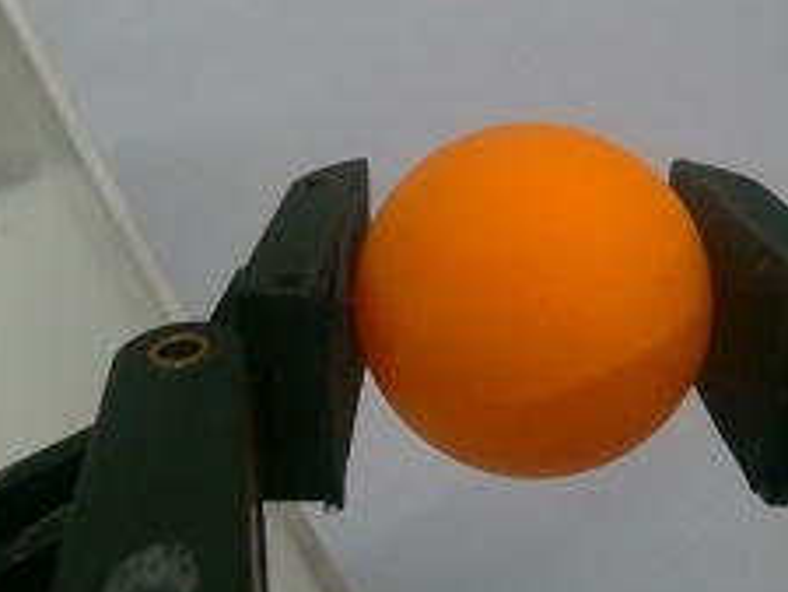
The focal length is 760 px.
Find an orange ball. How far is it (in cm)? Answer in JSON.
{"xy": [530, 288], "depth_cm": 8.1}
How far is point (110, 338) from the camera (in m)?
0.213
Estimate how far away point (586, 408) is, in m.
0.082
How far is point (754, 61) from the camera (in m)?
0.312
